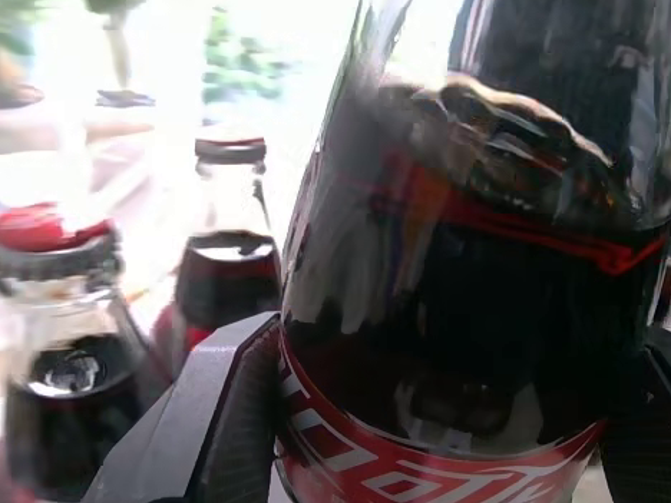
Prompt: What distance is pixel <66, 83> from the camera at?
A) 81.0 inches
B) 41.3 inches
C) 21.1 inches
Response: C) 21.1 inches

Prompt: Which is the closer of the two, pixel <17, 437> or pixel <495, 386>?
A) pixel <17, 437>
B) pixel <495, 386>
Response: B) pixel <495, 386>

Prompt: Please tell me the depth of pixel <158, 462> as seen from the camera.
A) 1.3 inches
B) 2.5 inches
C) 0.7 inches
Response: B) 2.5 inches

